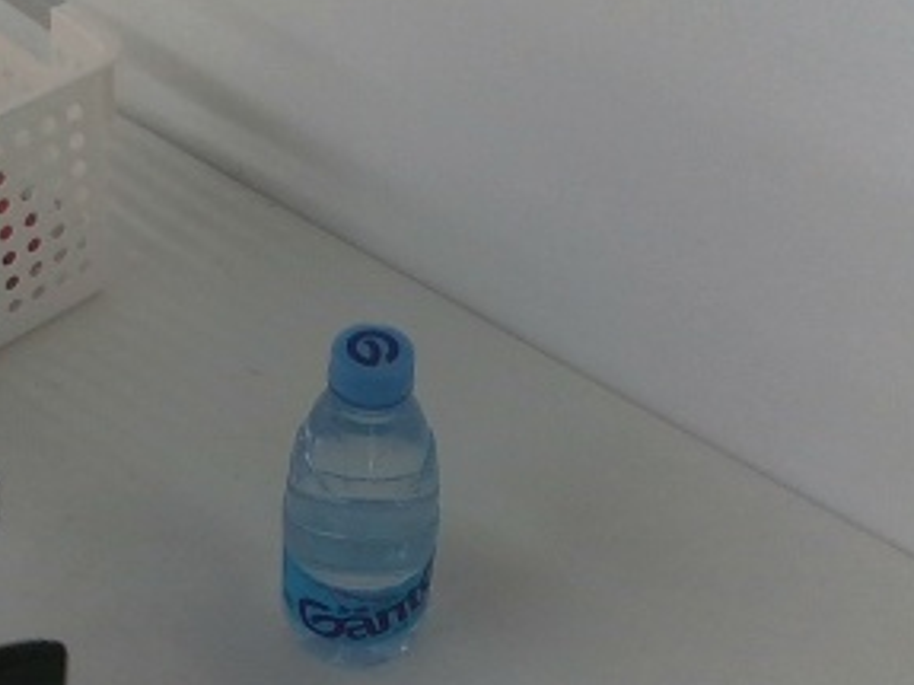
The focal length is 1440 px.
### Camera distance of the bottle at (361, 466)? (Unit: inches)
Maybe 21.4 in.

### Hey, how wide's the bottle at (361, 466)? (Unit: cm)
Approximately 6.0 cm.

